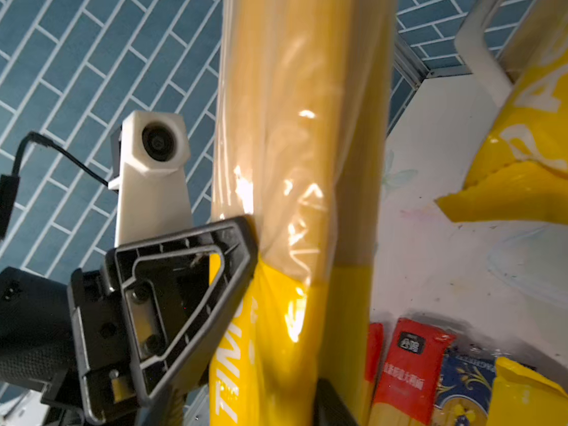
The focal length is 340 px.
Q1. Work out how far point (146, 391) is from the camera's viewpoint. Round it.
A1. 12 cm.

Q2. Distance from camera to point (160, 159): does it exceed 20 cm?
A2. No.

Q3. Looking at this photo, what's the depth of point (548, 61)? Round it.
A3. 11 cm.

Q4. whats closer to the camera point (554, 84) or point (102, 381)
A4. Point (554, 84).

Q5. camera to point (192, 309) distance pls
Round it.
A5. 14 cm.

Q6. What's the distance to point (148, 283) from the camera position? Round it.
A6. 13 cm.

